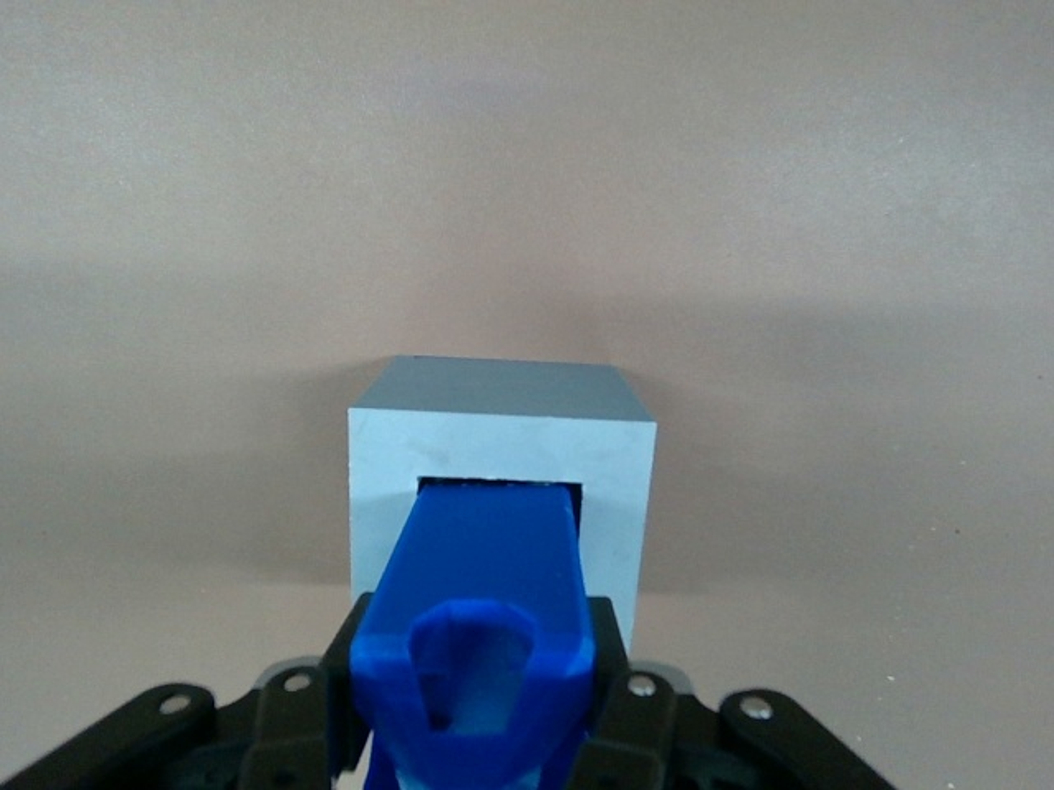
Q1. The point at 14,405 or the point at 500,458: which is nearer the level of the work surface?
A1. The point at 14,405

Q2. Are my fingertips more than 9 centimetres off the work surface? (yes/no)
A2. Yes

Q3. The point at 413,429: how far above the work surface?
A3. Approx. 7.8 centimetres

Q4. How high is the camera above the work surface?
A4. Approx. 25.6 centimetres

